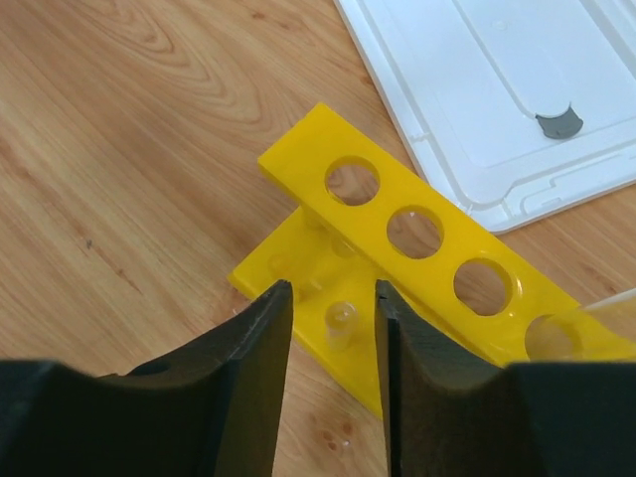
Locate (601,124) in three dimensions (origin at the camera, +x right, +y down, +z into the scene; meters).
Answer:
(0.192, -0.077, 0.273)

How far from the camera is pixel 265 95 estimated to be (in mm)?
290

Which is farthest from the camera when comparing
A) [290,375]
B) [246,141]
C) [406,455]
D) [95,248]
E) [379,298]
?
[246,141]

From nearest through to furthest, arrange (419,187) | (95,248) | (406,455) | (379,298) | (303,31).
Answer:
(406,455) → (379,298) → (419,187) → (95,248) → (303,31)

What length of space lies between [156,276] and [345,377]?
12.1 cm

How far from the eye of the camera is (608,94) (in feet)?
0.919

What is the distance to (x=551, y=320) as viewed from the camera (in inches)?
5.81

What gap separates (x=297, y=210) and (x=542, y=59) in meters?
0.210

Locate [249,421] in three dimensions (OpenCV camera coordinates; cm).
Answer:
(-1.4, 3.9, 9.3)

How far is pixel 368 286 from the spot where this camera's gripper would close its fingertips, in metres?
0.085

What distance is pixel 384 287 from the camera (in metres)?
0.135

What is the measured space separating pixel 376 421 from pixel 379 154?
0.139 m

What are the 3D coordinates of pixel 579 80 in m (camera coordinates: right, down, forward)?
(0.184, -0.111, 0.285)

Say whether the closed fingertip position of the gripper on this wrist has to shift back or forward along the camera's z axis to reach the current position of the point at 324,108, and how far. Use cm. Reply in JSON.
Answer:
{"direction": "forward", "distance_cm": 3.0}

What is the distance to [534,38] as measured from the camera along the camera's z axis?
0.298 m

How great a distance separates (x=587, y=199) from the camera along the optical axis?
0.816 feet

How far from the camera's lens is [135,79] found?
0.298m

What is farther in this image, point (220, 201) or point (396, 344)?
point (220, 201)

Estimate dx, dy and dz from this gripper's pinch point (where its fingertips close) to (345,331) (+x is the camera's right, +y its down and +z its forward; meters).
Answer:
(0.009, 0.030, 0.075)

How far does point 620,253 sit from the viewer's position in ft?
0.810

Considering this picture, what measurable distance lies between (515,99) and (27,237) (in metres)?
0.320

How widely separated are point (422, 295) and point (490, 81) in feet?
0.669

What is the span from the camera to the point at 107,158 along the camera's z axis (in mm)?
278

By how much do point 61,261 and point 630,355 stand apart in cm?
28.0

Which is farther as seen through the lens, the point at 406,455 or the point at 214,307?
the point at 214,307

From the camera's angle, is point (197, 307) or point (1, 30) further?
point (1, 30)

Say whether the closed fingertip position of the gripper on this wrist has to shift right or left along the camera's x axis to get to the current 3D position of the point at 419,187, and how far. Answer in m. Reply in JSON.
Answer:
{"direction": "right", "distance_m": 0.035}
